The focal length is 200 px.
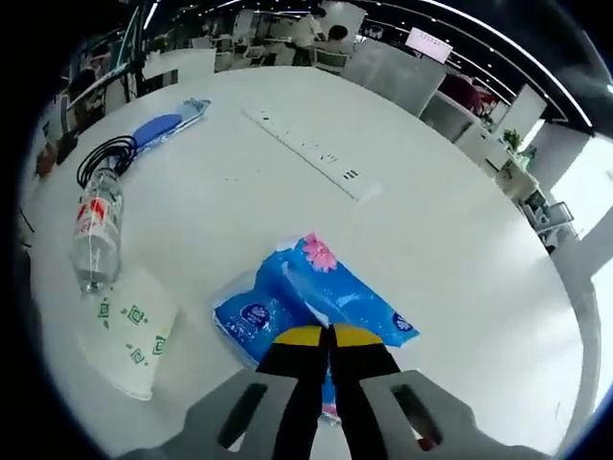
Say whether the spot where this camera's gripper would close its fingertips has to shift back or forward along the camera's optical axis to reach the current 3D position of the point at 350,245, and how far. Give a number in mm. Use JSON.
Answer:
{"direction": "forward", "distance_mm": 88}

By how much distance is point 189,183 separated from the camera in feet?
0.68

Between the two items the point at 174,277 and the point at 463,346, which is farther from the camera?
the point at 463,346

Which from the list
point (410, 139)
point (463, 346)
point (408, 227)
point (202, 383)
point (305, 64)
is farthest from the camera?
point (305, 64)

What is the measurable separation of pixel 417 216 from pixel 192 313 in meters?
0.30

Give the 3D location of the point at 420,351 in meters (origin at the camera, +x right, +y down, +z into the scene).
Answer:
(0.097, 0.119, 0.165)

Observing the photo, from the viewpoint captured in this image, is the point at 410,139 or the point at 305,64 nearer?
the point at 410,139

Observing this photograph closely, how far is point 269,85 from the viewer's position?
1.505ft

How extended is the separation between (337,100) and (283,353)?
595mm

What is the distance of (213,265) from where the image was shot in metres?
0.16

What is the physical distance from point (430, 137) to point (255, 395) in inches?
27.31

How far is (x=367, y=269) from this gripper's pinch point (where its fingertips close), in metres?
0.09

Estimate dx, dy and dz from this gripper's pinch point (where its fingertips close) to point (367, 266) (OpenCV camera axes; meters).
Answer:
(0.033, -0.021, 0.078)

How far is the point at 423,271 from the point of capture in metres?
0.22

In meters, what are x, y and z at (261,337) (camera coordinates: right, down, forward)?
(-0.043, 0.071, 0.122)

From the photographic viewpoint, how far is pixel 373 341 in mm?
90

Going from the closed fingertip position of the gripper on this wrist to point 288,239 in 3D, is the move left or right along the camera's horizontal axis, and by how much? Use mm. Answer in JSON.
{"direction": "left", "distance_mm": 46}

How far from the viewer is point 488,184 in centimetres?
50.2

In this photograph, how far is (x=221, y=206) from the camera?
201mm

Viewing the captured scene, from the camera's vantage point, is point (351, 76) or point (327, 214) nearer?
point (327, 214)

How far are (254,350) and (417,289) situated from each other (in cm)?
17.6

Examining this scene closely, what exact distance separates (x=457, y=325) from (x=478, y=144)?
2717mm

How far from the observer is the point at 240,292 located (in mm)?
159

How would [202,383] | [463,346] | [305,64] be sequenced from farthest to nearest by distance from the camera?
[305,64], [463,346], [202,383]

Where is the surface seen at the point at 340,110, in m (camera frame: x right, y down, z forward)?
(0.040, -0.303, 0.436)

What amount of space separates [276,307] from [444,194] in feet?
1.19

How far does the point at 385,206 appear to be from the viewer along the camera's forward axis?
0.876 feet
